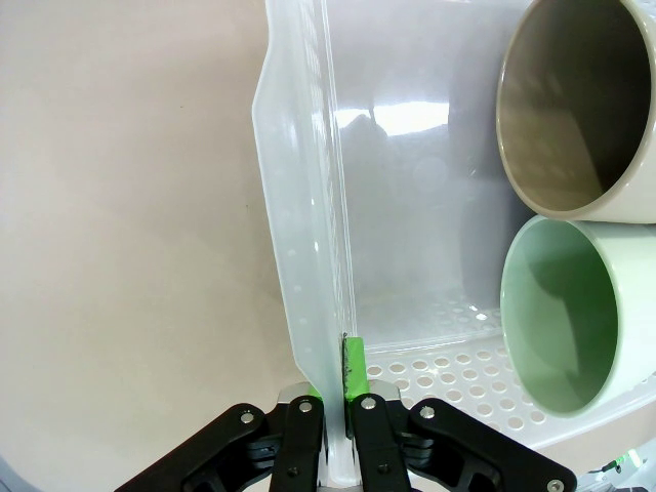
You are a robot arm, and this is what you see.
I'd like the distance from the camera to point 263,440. About 0.089 meters.
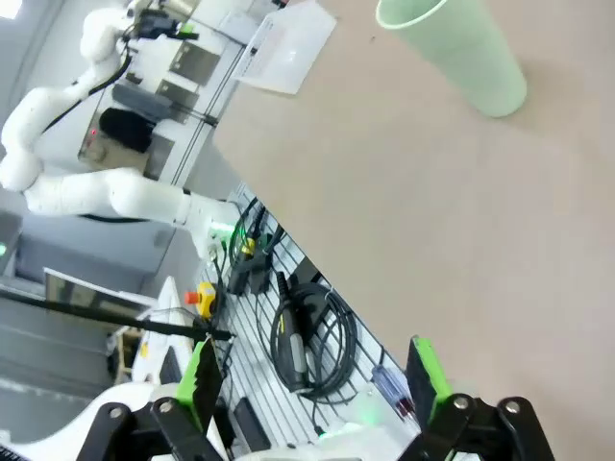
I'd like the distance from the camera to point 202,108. About 3.866 meters.
